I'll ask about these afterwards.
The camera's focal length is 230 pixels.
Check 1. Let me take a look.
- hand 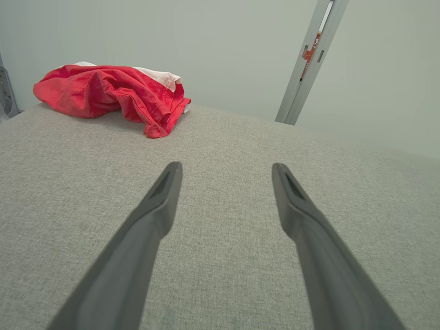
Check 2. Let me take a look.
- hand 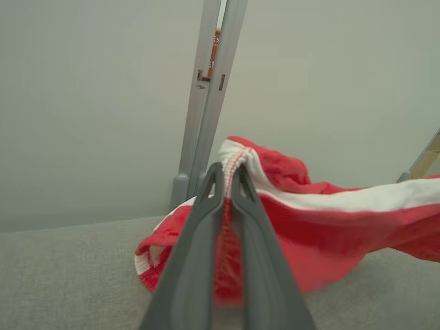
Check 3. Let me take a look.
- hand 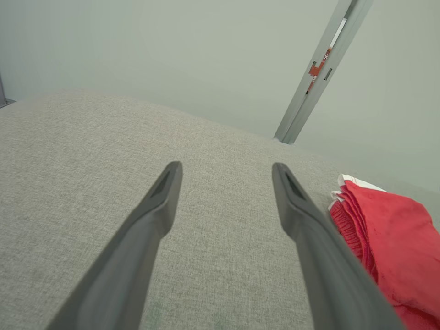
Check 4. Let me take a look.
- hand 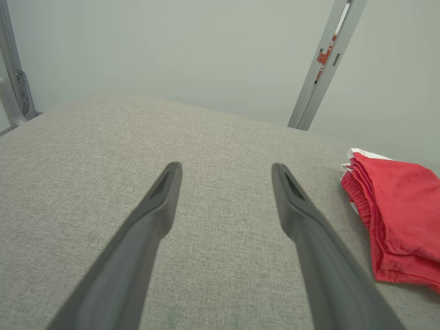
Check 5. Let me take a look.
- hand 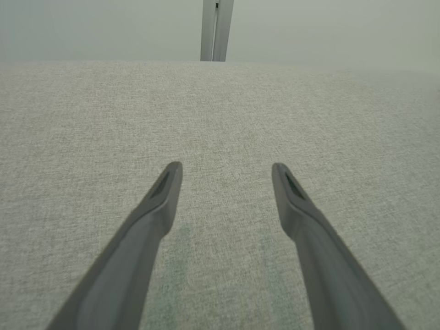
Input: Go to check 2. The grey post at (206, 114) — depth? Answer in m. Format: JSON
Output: {"answer_m": 0.507}
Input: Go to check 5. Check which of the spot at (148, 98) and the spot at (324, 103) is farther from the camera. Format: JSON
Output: {"answer": "spot at (324, 103)"}
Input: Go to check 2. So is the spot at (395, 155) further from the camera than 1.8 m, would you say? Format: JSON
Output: {"answer": false}
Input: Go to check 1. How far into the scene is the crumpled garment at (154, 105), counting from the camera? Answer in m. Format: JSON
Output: {"answer_m": 0.303}
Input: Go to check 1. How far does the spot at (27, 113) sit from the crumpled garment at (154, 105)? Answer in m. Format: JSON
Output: {"answer_m": 0.213}
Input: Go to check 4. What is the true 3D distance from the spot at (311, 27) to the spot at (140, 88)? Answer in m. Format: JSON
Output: {"answer_m": 0.566}
